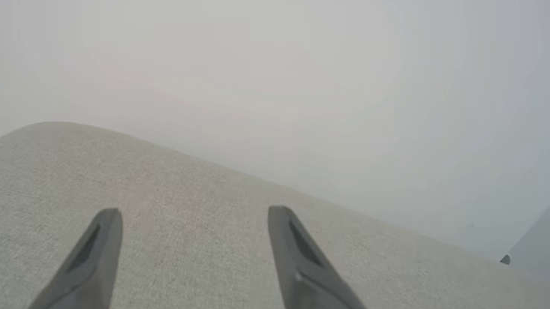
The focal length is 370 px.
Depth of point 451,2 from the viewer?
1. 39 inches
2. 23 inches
2
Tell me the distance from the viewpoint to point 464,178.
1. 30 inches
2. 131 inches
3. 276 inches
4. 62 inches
1
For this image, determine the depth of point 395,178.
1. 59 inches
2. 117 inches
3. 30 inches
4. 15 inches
3
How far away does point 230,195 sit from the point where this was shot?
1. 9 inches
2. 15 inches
2
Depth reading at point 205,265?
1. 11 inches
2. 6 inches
1
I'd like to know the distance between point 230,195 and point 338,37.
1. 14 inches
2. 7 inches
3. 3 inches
1
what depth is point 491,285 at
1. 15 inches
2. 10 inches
1
